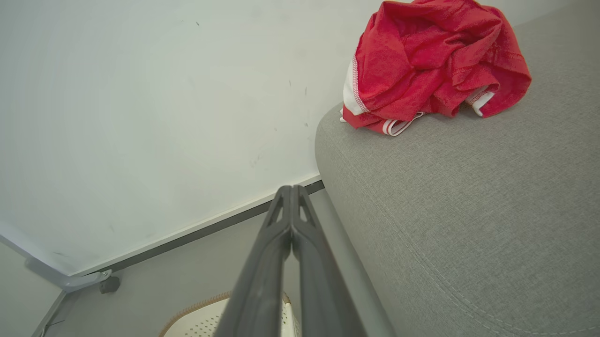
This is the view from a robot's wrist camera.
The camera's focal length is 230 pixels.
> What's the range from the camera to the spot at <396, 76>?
~28 cm.
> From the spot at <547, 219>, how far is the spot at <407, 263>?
~12 cm.
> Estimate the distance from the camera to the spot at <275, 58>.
~58 cm.
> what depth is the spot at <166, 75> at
~56 cm.
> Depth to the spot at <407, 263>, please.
~24 cm.
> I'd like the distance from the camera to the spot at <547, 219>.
~18 cm.
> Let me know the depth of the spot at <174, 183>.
~72 cm.
